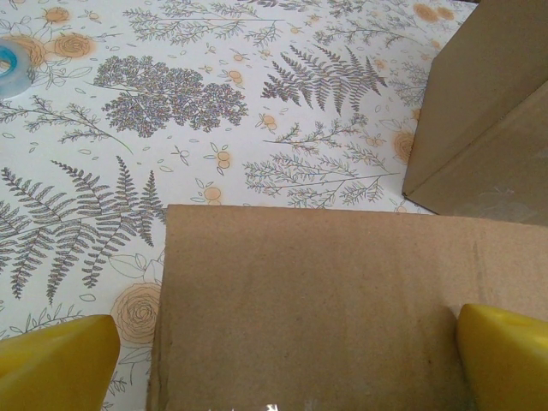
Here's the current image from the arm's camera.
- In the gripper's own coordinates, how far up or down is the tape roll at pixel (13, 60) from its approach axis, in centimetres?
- up by 6.2 cm
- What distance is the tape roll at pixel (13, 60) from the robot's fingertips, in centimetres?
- 30.2 cm
